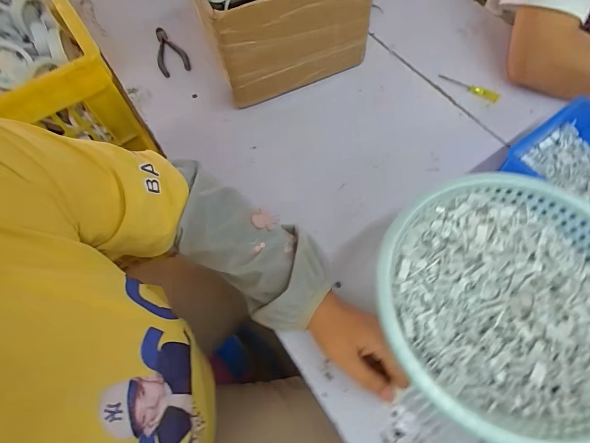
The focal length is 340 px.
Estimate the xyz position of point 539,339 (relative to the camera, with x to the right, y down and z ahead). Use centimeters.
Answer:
(24.2, 11.7, 33.8)

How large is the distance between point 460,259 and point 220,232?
257 millimetres

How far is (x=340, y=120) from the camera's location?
0.52 meters

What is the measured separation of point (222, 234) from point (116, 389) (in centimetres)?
16.8

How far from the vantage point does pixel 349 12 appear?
479 mm

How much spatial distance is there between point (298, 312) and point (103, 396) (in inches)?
7.15

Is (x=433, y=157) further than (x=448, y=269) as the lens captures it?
Yes

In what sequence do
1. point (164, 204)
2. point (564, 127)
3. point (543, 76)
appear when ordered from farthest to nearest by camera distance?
point (543, 76), point (564, 127), point (164, 204)

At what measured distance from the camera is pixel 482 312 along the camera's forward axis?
0.36 meters

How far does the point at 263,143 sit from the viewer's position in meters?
0.52

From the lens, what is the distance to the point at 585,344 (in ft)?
1.05

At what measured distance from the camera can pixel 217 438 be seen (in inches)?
19.32

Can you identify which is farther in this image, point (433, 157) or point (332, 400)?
point (433, 157)

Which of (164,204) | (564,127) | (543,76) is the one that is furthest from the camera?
(543,76)

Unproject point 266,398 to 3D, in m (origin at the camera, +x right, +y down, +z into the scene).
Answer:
(-0.042, 0.268, 0.517)

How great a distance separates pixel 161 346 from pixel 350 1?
480mm

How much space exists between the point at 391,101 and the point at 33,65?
599mm

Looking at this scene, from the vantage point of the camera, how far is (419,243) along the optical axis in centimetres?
36.1

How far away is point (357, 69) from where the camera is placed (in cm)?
56.9

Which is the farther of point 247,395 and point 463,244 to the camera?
point 247,395

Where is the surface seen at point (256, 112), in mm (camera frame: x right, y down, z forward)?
(-62, -173, 546)

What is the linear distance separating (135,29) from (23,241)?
0.61 meters

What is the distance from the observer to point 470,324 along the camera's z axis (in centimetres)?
35.3
